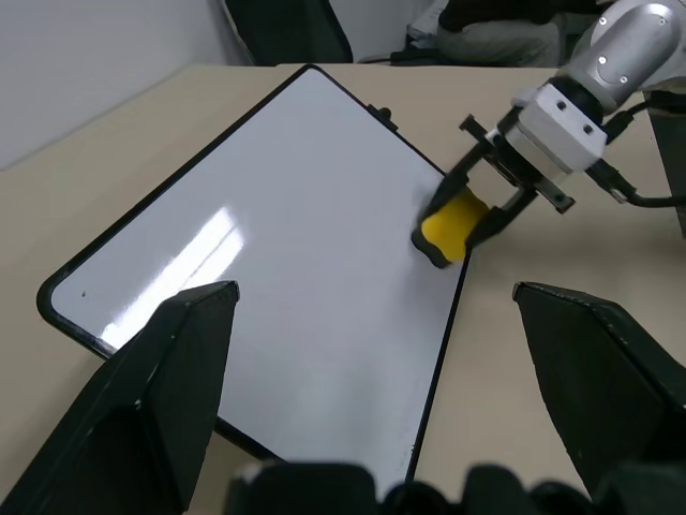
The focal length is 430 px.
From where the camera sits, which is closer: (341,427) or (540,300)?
(540,300)

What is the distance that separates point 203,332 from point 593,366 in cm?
7.0

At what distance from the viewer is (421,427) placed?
25.0cm

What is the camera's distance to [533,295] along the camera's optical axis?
9.6cm

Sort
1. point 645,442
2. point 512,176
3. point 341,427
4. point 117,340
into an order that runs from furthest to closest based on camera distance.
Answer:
point 512,176 → point 341,427 → point 117,340 → point 645,442

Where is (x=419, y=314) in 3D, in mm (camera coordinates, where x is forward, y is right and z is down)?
(285, 53, 37)

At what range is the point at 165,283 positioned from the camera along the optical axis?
0.645 feet

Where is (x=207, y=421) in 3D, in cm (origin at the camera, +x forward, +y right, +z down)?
(8.0, -2.6, 3.1)

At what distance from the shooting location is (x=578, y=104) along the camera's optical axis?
24.8 cm

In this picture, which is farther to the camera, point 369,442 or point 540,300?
point 369,442

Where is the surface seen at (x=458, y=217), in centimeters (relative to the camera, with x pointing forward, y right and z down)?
(32.0, 8.9, -3.3)

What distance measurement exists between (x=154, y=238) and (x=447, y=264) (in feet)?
0.681

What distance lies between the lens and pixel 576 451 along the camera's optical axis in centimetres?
7.6

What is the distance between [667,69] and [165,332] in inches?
13.16

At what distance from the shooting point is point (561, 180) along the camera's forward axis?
258mm

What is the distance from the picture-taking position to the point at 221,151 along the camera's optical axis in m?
0.244

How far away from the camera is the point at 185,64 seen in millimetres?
874

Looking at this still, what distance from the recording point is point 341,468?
5.2cm

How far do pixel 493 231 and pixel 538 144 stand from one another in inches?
3.20

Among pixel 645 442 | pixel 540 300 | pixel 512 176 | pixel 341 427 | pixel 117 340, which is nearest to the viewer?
pixel 645 442

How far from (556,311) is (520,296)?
0.018 meters

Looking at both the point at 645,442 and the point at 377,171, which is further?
the point at 377,171

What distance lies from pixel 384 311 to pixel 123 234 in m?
0.156
